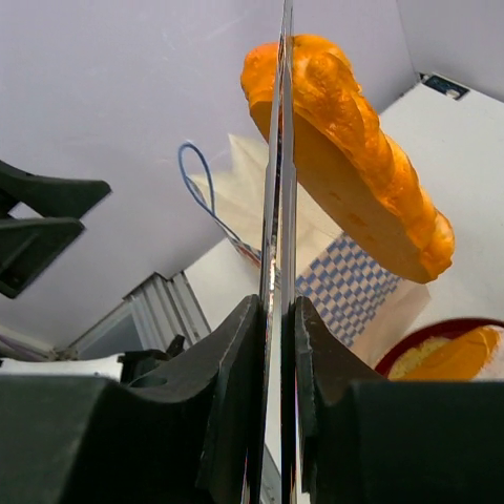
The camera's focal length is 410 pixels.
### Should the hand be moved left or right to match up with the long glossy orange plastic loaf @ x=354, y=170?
Right.

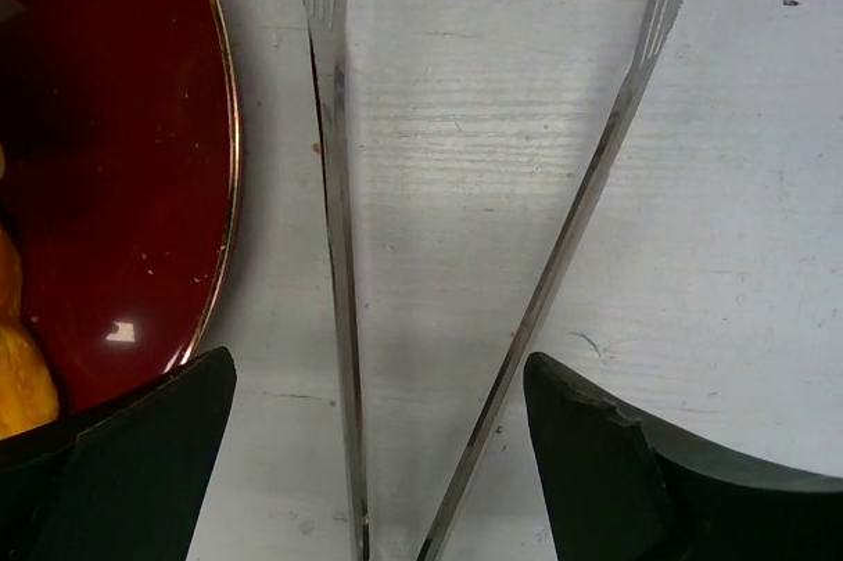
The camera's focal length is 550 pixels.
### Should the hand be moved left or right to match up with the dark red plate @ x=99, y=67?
Left.

